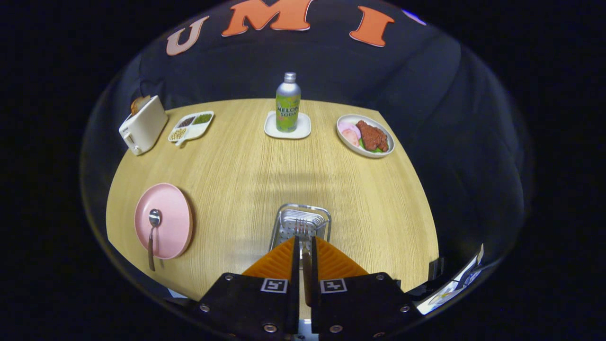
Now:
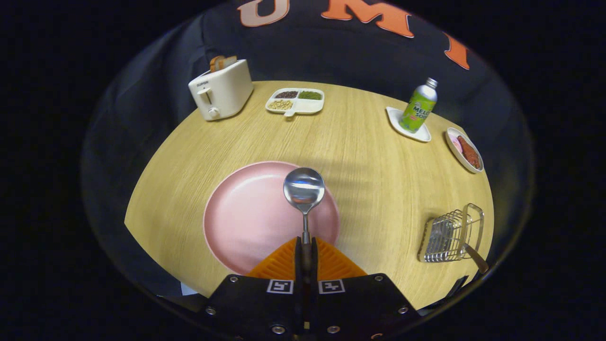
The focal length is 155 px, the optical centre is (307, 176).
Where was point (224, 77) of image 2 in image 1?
[138, 120]
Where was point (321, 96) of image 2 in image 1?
[210, 118]
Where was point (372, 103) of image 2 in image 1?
[258, 112]
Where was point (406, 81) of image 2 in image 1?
[302, 78]
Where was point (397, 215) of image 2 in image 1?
[247, 217]
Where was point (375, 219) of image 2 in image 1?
[226, 221]
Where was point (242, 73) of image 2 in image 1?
[154, 110]
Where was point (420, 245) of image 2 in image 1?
[275, 245]
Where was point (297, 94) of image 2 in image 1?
[194, 119]
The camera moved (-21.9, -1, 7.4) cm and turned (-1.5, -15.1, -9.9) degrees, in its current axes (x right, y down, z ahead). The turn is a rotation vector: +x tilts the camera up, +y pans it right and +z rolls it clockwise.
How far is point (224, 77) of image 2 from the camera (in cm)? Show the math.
In image 1: (138, 120)
Lens distortion: too large to triangulate
Estimated depth ≈ 26.3 cm
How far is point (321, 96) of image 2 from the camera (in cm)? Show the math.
In image 1: (210, 118)
Lens distortion: too large to triangulate
Estimated depth ≈ 43.2 cm
